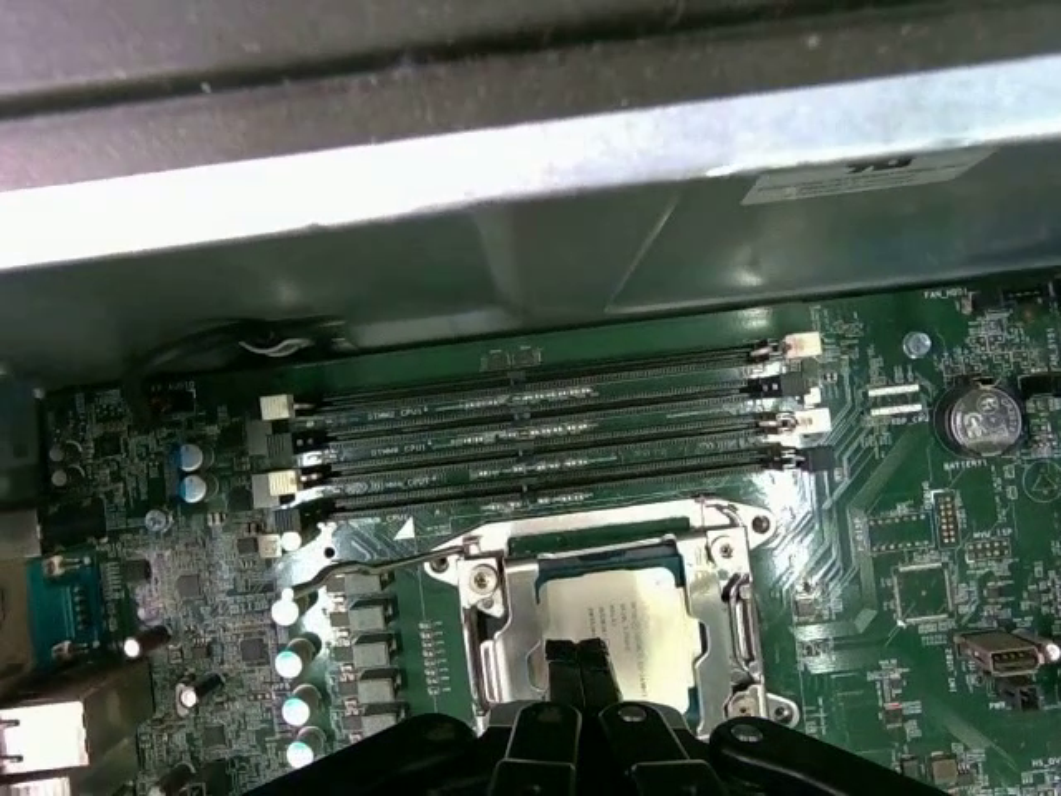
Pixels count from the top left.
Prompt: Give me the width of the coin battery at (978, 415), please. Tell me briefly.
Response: Probably around 0.9 inches.

